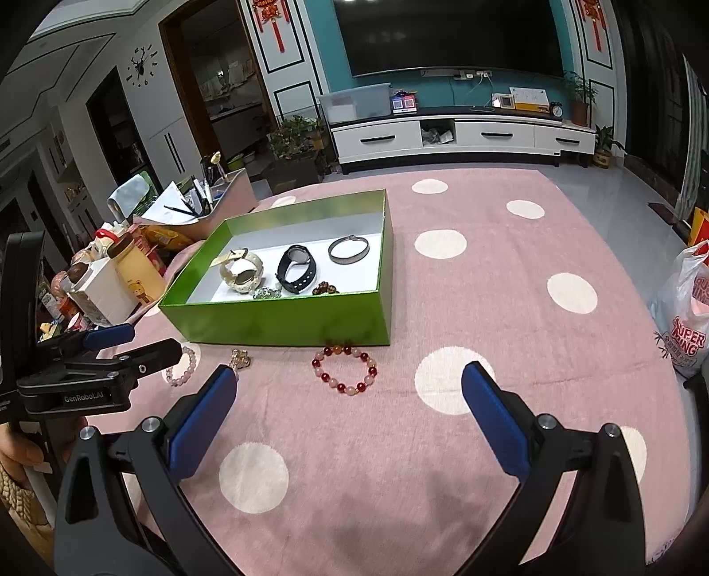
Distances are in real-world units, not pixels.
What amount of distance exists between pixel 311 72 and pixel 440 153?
1166 millimetres

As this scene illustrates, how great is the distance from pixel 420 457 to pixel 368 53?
7.202 feet

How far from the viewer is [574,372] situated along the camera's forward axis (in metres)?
0.18

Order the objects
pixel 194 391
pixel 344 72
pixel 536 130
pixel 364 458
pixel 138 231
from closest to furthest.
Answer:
pixel 364 458, pixel 194 391, pixel 138 231, pixel 536 130, pixel 344 72

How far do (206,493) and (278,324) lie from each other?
0.624 ft

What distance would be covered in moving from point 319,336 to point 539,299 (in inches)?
9.65

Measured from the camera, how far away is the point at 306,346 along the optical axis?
0.28 metres

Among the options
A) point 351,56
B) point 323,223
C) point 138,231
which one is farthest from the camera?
point 351,56

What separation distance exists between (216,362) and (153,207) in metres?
0.52

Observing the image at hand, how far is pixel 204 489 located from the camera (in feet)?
0.58

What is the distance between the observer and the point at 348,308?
0.23 m

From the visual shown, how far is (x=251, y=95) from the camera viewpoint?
309.9 centimetres

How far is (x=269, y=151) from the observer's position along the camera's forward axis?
11.094 ft

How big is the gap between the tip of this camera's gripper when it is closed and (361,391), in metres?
0.12

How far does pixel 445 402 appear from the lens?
0.21 meters

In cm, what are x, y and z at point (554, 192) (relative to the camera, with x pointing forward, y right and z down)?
(41.3, 41.2, -19.4)

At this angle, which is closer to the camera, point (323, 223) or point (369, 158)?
point (323, 223)

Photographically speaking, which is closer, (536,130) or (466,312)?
(466,312)

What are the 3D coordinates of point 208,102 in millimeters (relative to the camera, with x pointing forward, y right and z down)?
(2826, -2036, -2646)

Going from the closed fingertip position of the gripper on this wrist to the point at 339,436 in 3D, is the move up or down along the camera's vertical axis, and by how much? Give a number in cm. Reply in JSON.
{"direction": "down", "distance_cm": 8.8}

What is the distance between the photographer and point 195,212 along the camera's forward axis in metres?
0.51

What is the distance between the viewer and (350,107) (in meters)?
1.55

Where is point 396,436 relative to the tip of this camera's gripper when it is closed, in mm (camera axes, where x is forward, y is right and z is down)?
(67, 36, 84)

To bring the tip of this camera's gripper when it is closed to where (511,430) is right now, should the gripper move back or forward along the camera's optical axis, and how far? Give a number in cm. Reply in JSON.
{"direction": "back", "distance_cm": 6.3}

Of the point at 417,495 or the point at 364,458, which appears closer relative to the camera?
the point at 417,495

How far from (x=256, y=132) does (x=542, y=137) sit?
137.22 inches

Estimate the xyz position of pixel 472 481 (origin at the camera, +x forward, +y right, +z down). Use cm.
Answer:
(15.0, 9.1, 14.5)
